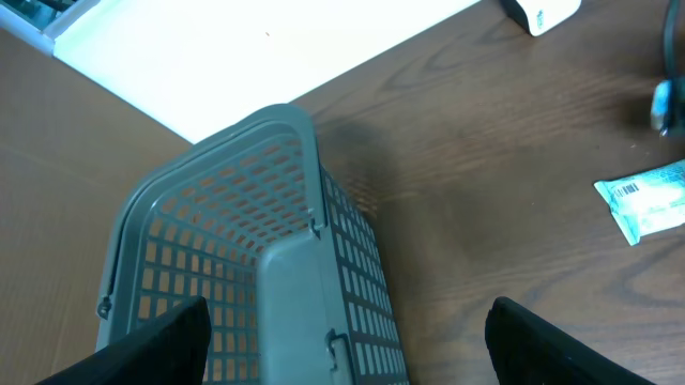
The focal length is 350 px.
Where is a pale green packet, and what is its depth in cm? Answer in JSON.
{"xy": [643, 197], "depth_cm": 43.4}
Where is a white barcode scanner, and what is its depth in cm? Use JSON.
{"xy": [538, 15], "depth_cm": 55.3}
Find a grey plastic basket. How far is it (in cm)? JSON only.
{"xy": [241, 234], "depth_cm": 57.5}
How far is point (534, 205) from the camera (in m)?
0.488
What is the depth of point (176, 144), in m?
0.814
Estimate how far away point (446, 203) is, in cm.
54.6
